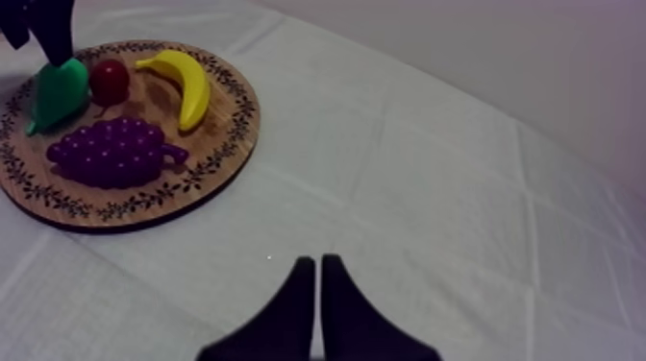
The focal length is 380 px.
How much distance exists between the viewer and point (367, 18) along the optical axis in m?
0.581

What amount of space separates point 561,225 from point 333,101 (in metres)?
0.347

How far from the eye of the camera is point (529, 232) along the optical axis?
0.399m

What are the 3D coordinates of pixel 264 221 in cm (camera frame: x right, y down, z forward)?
(-5.8, 3.3, 31.3)

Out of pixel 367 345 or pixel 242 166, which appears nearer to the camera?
pixel 367 345

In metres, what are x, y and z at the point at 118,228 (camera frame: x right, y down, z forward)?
(-0.174, 0.037, 0.265)

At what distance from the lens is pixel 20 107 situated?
0.319 metres

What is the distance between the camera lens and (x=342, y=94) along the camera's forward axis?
0.483m

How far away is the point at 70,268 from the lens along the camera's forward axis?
23.4 centimetres

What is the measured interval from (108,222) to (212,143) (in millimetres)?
132

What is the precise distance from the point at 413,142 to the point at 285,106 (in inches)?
6.40

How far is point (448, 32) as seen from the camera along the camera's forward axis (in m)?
0.556

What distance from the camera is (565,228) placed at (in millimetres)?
429

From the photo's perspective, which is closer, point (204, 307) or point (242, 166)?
point (204, 307)

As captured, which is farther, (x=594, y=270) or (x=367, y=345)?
(x=594, y=270)

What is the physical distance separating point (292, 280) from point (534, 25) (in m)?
0.603

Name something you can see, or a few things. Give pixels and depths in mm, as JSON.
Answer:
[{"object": "counter", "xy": [433, 192], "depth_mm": 401}]

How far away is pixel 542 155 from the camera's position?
542 millimetres
